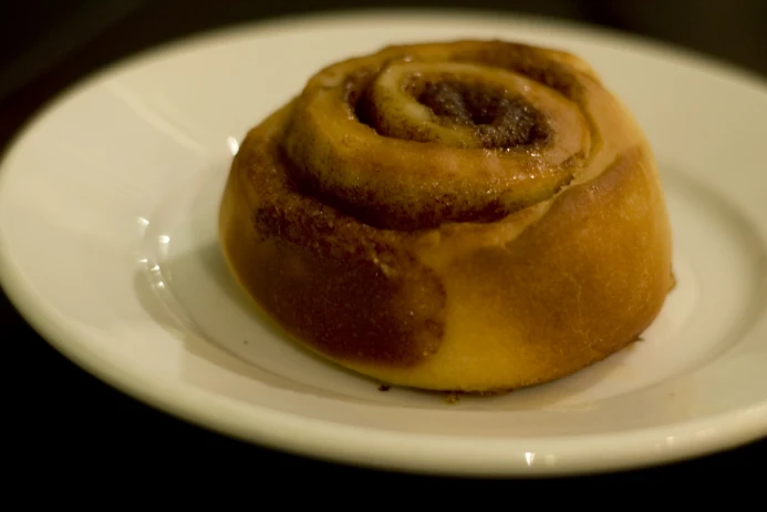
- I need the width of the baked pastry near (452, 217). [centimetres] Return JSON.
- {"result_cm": 9.0}
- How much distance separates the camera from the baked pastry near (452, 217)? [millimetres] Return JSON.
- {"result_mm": 250}
